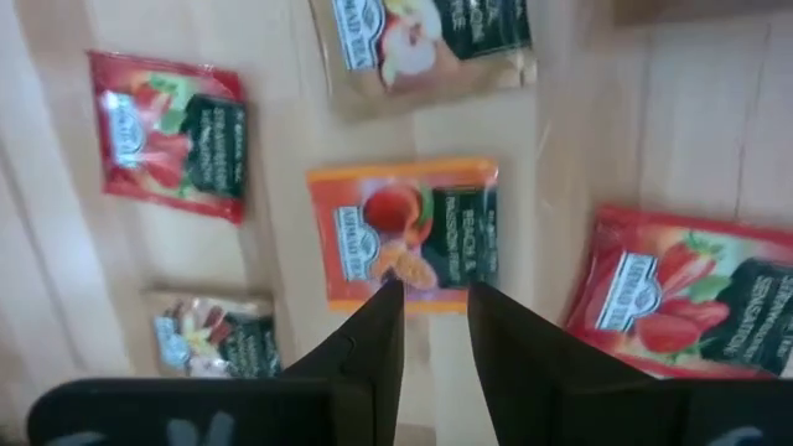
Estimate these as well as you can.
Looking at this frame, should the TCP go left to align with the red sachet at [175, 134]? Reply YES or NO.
YES
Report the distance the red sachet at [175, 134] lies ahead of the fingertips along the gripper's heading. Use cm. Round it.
8
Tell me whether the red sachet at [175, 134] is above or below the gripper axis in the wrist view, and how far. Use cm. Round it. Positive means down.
-3
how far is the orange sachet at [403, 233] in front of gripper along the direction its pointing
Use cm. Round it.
6
